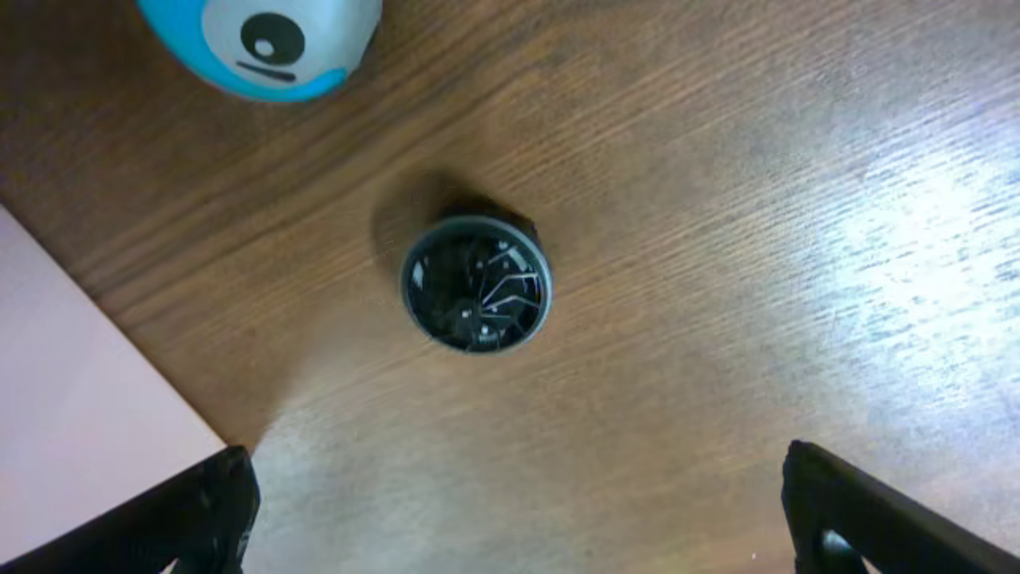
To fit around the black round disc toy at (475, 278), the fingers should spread 0.05 m.
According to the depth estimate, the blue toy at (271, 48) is 0.12 m from the camera.
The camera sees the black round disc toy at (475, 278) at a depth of 0.17 m.
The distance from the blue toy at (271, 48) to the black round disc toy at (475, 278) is 0.09 m.
